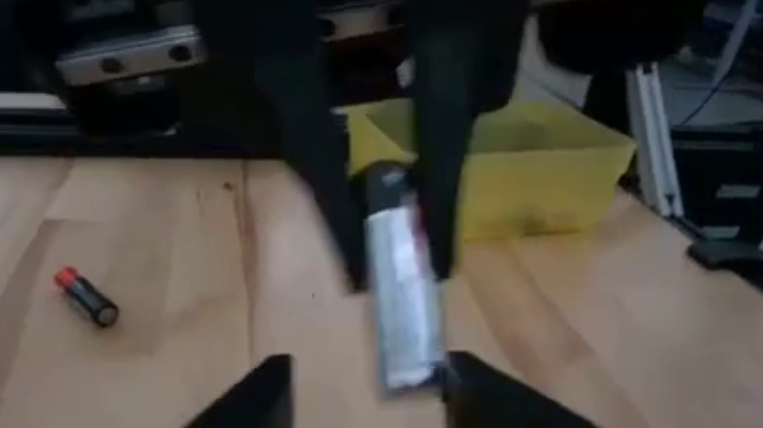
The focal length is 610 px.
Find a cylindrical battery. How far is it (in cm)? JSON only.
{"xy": [412, 354], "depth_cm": 10.7}
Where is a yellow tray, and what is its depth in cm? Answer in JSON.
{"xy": [548, 159], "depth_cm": 41.0}
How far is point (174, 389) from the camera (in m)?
0.286
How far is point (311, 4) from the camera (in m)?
0.135
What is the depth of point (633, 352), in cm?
33.2
